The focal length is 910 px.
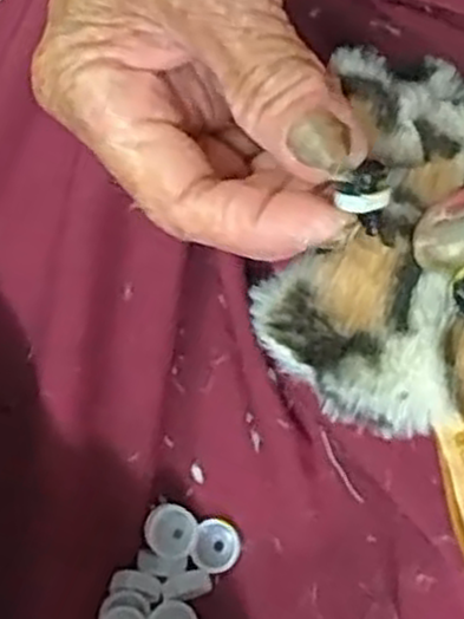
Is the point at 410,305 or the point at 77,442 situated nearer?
the point at 410,305

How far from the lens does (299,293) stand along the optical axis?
0.718 ft

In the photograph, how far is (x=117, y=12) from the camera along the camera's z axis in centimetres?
20.9

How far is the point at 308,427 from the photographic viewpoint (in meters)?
0.309

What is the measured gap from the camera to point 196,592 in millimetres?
308

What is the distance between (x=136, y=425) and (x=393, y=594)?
96mm

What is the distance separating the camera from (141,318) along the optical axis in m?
0.308

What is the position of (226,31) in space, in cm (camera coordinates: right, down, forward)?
(-0.1, -6.3, 20.1)

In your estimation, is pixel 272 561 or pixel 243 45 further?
pixel 272 561

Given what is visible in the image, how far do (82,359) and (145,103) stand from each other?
0.108 meters

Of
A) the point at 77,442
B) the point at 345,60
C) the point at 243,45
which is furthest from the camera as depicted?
the point at 77,442

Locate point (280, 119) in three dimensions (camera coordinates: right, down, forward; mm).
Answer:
(11, -44, 208)

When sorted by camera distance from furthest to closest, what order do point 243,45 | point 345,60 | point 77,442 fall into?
point 77,442
point 345,60
point 243,45

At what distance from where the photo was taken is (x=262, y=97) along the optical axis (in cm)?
20.8

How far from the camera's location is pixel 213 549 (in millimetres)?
315

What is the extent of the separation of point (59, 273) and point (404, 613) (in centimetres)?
14.7

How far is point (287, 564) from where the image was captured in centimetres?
30.6

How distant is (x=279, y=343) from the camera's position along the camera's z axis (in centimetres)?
22.2

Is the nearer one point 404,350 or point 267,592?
point 404,350

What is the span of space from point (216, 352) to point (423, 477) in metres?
0.089

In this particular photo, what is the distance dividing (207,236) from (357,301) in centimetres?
3.8

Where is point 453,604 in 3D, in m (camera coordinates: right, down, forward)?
(0.060, 0.080, 0.257)

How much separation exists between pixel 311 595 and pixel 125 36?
18.4 centimetres
